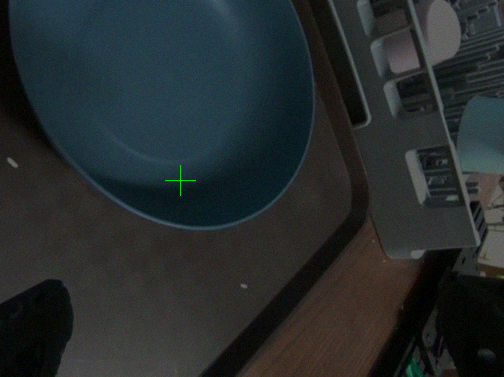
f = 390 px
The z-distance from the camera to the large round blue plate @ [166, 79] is 26.5 centimetres.
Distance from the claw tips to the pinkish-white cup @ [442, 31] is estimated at 35.0 centimetres.
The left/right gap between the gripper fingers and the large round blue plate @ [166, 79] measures 5.8 centimetres left.
